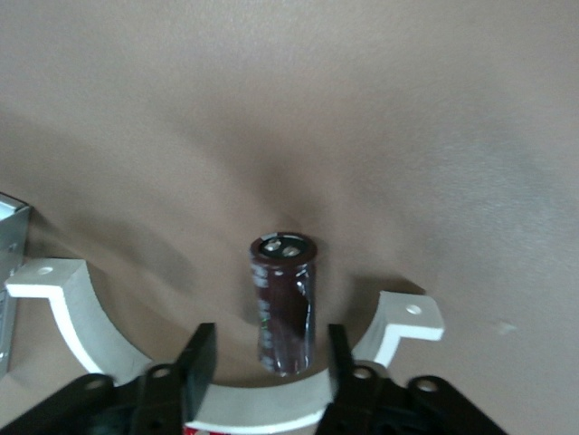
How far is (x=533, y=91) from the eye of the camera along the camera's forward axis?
13.2cm

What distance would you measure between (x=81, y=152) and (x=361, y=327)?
15.9cm

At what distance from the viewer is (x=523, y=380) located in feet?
0.64

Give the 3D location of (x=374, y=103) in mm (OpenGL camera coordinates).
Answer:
(32, 46, -137)

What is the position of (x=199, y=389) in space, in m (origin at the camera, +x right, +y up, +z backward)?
(-0.036, -0.065, -0.134)

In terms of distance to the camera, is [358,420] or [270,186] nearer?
[358,420]

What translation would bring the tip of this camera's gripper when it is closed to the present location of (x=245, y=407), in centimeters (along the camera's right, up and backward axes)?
(-1.7, -4.5, -3.6)

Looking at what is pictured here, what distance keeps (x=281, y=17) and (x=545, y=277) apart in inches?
6.50

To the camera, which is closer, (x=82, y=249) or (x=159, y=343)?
(x=82, y=249)

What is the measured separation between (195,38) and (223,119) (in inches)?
1.21

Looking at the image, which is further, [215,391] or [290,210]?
[215,391]

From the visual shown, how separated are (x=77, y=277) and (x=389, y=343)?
0.498 ft

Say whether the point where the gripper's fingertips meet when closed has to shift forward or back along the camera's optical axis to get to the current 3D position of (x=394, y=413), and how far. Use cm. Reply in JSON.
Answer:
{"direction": "back", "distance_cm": 6.1}

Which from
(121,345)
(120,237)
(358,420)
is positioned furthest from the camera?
(121,345)

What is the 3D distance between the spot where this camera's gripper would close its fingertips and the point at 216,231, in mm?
63

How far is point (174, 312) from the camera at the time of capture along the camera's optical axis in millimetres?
189

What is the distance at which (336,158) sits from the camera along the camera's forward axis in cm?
14.8

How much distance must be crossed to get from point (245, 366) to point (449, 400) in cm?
13.1

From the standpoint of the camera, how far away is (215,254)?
0.17 metres

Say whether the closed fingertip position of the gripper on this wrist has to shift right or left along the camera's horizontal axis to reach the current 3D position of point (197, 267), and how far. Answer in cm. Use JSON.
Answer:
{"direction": "left", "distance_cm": 3.7}

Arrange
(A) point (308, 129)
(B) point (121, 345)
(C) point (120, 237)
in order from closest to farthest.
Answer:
1. (A) point (308, 129)
2. (C) point (120, 237)
3. (B) point (121, 345)

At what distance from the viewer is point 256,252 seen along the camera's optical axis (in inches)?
5.95

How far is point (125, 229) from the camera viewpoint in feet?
0.56

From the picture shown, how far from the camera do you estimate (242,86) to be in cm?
13.7

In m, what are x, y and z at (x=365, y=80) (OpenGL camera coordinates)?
(0.028, 0.054, -0.134)

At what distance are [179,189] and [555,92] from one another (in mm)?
157

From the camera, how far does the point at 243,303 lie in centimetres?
18.4
